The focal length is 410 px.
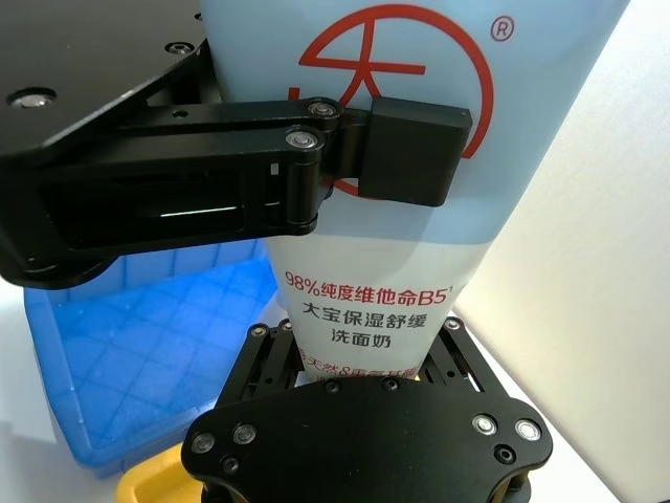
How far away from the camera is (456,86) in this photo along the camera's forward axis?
75 millimetres

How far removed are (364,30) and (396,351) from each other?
0.086m

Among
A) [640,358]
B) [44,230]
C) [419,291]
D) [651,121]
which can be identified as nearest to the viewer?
[44,230]

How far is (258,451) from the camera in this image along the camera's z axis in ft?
0.343

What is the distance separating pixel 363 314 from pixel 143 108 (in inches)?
2.81

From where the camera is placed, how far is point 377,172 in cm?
7.9

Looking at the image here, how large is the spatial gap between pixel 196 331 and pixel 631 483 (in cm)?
48.6

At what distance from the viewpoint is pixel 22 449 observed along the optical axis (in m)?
0.292

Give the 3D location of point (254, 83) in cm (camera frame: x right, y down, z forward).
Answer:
(-1.6, -3.3, 8.0)

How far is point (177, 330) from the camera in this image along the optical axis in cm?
38.8

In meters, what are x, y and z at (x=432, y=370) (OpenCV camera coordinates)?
(0.032, 0.040, 0.136)

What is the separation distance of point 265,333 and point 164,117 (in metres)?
0.098

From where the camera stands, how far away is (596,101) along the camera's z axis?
1.281ft

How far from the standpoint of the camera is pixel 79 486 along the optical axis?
28.8cm

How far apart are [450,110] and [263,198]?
1.50 inches

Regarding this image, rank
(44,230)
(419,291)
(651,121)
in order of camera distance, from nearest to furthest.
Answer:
(44,230) < (419,291) < (651,121)

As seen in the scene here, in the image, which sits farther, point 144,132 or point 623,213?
point 623,213

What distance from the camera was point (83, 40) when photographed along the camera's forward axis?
76mm

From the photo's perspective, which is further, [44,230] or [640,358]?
[640,358]

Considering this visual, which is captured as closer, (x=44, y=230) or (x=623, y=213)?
(x=44, y=230)

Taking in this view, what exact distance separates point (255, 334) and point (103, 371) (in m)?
0.260

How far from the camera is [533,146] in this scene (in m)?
0.081

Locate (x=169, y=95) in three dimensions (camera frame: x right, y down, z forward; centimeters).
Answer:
(-3.2, -2.9, 7.8)
